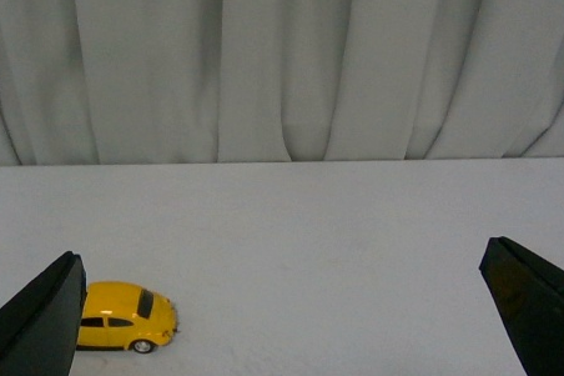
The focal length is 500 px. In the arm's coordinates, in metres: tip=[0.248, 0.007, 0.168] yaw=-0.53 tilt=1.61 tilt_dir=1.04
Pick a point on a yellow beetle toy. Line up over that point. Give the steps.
Yellow beetle toy: pixel (121, 317)
Spot straight below the gripper: below the image
Gap right in the image ~ -0.084 m
Gap up in the image ~ 0.175 m
Image right, in the arm's axes = (cos(yaw), sin(yaw)) = (cos(-0.53), sin(-0.53)) = (0.863, -0.506)
Image up, in the arm's axes = (-sin(yaw), cos(yaw)) = (0.506, 0.863)
Move = gap right * image right + gap up * image up = -0.084 * (0.863, -0.506) + 0.175 * (0.506, 0.863) = (0.016, 0.194) m
New position = tip + move = (0.248, 0.007) + (0.016, 0.194) = (0.264, 0.201) m
Length of the move = sqrt(0.016**2 + 0.194**2) = 0.195 m
Lined up already (within 0.02 m)? 0.195 >= 0.02, so no
